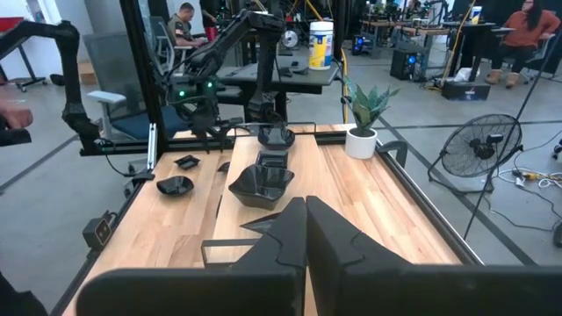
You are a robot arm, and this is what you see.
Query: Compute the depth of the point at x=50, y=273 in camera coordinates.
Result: 1.53 m
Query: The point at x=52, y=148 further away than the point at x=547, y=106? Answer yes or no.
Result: no
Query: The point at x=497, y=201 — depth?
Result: 2.07 m
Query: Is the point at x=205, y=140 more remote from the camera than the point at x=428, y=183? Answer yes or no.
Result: no
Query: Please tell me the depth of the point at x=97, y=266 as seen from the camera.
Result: 0.55 m
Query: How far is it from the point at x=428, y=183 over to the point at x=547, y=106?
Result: 2.95 m
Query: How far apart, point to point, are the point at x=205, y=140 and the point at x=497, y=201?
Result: 2.18 m
